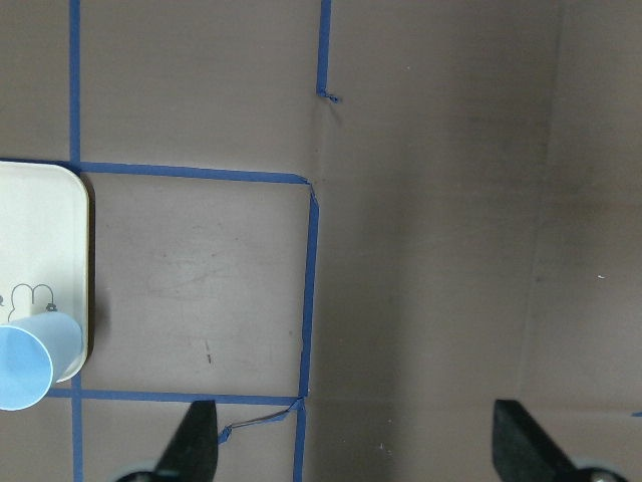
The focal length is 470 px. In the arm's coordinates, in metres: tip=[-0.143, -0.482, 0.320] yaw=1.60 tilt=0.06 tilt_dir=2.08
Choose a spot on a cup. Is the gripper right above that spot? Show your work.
Cup: pixel (32, 369)
Going straight down, the gripper lands at: (321, 271)
Error right in the image ≈ -0.290 m
Error up in the image ≈ -0.087 m
Image right, in the arm's axes = (cos(yaw), sin(yaw)) = (cos(1.60), sin(1.60)) = (-0.029, 1.000)
Image up, in the arm's axes = (-sin(yaw), cos(yaw)) = (-1.000, -0.029)
Move = error right * image right + error up * image up = -0.290 * (-0.029, 1.000) + (-0.087) * (-1.000, -0.029) = (0.095, -0.287) m
New position = tip + move = (-0.143, -0.482) + (0.095, -0.287) = (-0.048, -0.769) m
Length of the move = sqrt(0.095^2 + (-0.287)^2) = 0.302 m
Lined up (within 0.02 m)? 0.302 >= 0.02, so no
